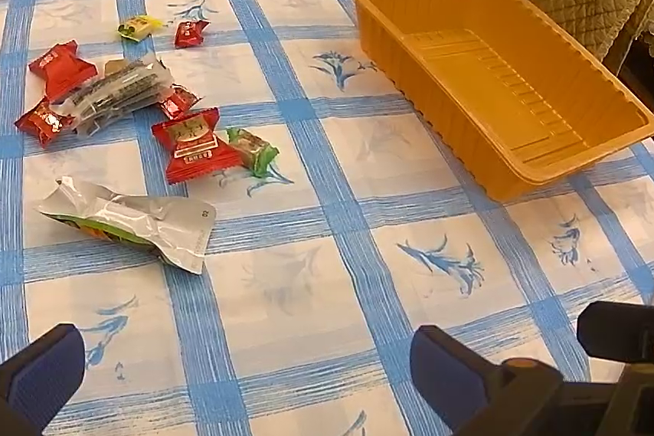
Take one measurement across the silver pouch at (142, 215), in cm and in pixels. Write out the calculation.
Physical span ≈ 10.7 cm
Edge pixels: (55, 182), (207, 241)
Apparent span = √((207 - 55)² + (241 - 182)²) = 163 px
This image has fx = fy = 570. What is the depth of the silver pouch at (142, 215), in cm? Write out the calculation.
Distance = focal length × physical span / apparent span = 570 × 10.7 / 163 = 37.4 cm
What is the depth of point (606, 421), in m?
0.07
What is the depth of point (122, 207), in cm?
35.9
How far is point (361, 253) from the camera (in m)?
0.38
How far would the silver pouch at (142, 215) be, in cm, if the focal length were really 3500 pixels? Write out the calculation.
Distance = focal length × physical span / apparent span = 3500 × 10.7 / 163 = 229.8 cm
